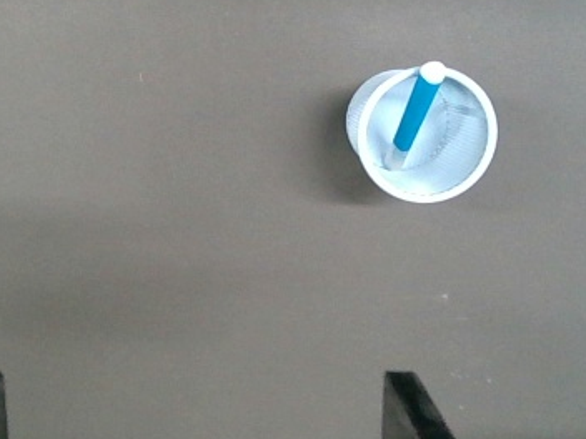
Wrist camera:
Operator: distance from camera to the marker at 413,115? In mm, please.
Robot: ~446 millimeters
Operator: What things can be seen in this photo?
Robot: A white mesh cup, a blue and white marker, a grey surface and dark gripper tips.
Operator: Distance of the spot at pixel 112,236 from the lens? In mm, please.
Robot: ~529 millimeters
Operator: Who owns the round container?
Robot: The photo can't tell.
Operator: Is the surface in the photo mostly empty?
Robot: Yes, it's mostly empty.
